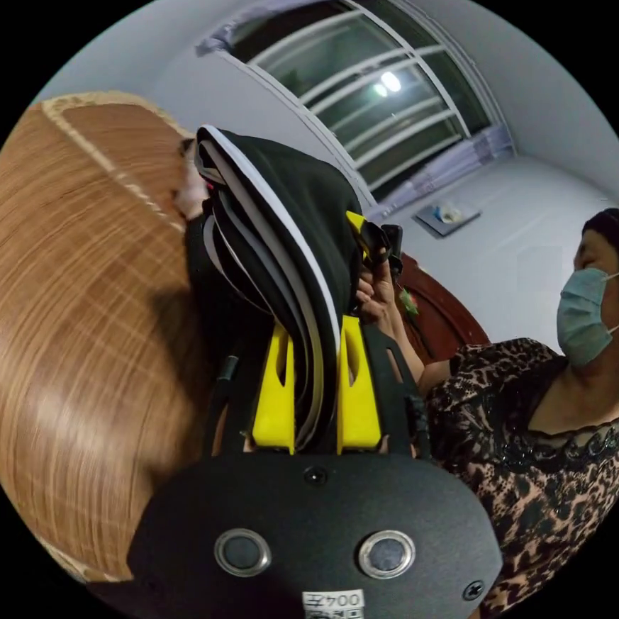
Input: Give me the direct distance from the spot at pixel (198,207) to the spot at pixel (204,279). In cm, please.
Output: 27.6 centimeters
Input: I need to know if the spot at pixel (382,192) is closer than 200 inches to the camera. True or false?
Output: True
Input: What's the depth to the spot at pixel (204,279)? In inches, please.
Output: 18.7 inches
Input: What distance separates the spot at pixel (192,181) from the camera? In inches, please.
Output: 21.4 inches
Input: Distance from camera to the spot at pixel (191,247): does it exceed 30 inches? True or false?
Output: False
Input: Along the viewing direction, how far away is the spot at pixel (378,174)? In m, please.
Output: 2.001 meters
